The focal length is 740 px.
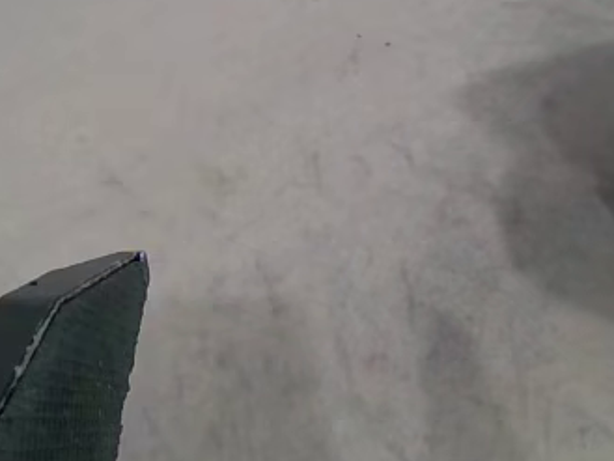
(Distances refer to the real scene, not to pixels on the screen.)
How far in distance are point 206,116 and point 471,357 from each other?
0.147 metres

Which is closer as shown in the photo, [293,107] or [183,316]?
[183,316]

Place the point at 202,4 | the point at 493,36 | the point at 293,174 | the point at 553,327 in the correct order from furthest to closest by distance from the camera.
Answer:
the point at 202,4 → the point at 493,36 → the point at 293,174 → the point at 553,327

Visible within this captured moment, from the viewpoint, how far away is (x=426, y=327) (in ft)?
0.647

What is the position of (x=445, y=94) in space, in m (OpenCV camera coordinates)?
(0.051, -0.050, 0.266)

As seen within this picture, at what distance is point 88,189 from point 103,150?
0.071 feet

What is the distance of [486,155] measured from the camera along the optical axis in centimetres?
24.0

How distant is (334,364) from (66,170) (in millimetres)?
139

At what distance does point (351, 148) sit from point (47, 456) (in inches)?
7.66

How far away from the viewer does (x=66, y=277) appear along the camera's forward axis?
8.9cm

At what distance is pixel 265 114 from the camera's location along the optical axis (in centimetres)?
27.7

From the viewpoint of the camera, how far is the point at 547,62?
26.8 centimetres

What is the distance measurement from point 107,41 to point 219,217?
14.2 cm

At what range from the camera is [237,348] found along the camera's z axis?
8.06 inches

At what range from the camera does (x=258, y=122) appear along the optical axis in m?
0.275

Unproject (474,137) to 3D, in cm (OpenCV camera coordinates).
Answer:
(5.7, -3.2, 24.7)

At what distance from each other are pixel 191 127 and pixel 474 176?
0.110 m

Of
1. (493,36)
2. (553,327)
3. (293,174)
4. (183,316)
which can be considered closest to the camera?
(553,327)

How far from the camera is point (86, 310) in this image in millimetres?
84

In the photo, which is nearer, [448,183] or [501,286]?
[501,286]

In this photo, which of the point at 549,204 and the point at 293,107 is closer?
the point at 549,204

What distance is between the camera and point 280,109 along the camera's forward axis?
0.278 metres

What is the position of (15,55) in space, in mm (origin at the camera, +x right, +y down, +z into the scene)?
(-137, -83, 347)
